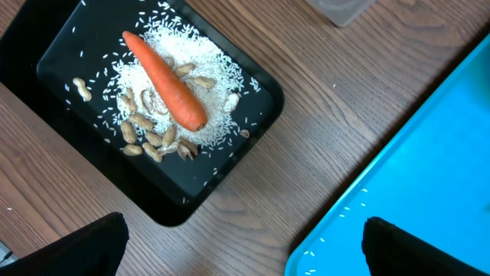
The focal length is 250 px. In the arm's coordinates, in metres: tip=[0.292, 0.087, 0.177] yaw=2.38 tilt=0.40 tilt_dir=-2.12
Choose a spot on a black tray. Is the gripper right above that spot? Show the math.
Black tray: pixel (41, 62)
Spot straight below the gripper: (259, 159)
Error right in the picture ≈ -0.256 m
Error up in the picture ≈ 0.108 m
Picture right, in the arm's axes = (cos(yaw), sin(yaw)) = (cos(2.38), sin(2.38)) = (-0.724, 0.690)
Picture up, in the arm's axes = (-sin(yaw), cos(yaw)) = (-0.690, -0.724)
Move = error right × picture right + error up × picture up = -0.256 × (-0.724, 0.690) + 0.108 × (-0.690, -0.724) = (0.111, -0.255) m
Target = tip + move = (0.292, 0.087) + (0.111, -0.255) = (0.403, -0.168) m
Length of the move = √(0.111² + (-0.255)²) = 0.278 m
Lined up (within 0.02 m)? 0.278 ≥ 0.02, so no
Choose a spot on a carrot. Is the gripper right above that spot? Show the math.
Carrot: pixel (186, 110)
Spot straight below the gripper: (259, 159)
Error right in the picture ≈ -0.068 m
Error up in the picture ≈ 0.051 m
Picture right, in the arm's axes = (cos(yaw), sin(yaw)) = (cos(2.38), sin(2.38)) = (-0.724, 0.690)
Picture up, in the arm's axes = (-sin(yaw), cos(yaw)) = (-0.690, -0.724)
Move = error right × picture right + error up × picture up = -0.068 × (-0.724, 0.690) + 0.051 × (-0.690, -0.724) = (0.014, -0.084) m
Target = tip + move = (0.292, 0.087) + (0.014, -0.084) = (0.306, 0.003) m
Length of the move = √(0.014² + (-0.084)²) = 0.085 m
Lined up (within 0.02 m)? 0.085 ≥ 0.02, so no
